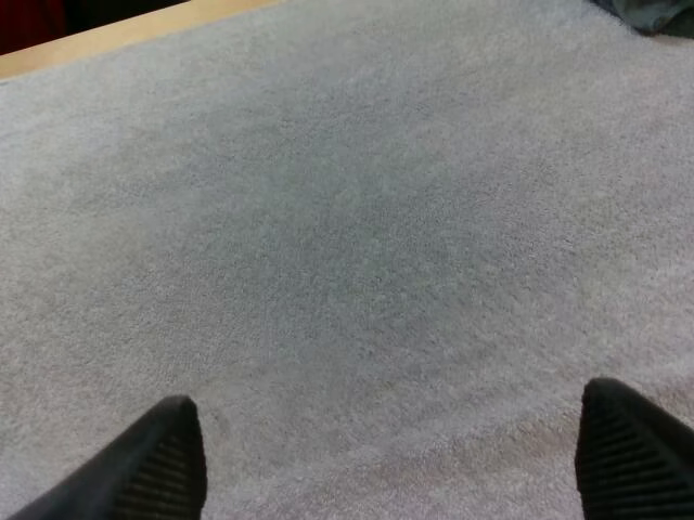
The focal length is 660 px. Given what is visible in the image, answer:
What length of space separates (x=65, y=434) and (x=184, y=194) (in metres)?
0.20

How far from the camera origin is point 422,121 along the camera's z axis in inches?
19.96

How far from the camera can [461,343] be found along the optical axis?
0.37 m

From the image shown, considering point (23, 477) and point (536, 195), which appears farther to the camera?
point (536, 195)

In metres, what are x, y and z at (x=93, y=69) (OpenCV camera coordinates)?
(-0.251, -0.189, 0.625)

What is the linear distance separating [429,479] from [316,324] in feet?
0.38

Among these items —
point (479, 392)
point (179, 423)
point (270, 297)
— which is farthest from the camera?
point (270, 297)

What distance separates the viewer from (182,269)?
441 mm

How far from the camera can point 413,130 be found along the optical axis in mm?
502

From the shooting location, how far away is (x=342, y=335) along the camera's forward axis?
15.28 inches

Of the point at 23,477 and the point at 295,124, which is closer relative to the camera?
the point at 23,477

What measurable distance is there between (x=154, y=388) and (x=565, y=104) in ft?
1.15

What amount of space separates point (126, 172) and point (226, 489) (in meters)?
0.28

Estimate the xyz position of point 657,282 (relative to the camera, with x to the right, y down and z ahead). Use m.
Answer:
(0.169, 0.006, 0.380)

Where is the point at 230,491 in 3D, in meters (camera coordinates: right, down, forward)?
(-0.066, 0.111, 0.335)

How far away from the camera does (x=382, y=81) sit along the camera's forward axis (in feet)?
1.80

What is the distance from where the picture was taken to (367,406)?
35.5 centimetres

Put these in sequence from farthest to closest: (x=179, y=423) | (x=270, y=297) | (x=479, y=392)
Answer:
(x=270, y=297), (x=479, y=392), (x=179, y=423)

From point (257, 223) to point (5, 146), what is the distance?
0.26 metres

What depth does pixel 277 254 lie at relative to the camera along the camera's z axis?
439 millimetres

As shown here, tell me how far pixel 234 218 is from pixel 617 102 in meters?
0.29

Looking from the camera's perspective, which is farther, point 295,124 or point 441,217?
point 295,124

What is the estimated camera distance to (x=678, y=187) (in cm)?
42.4
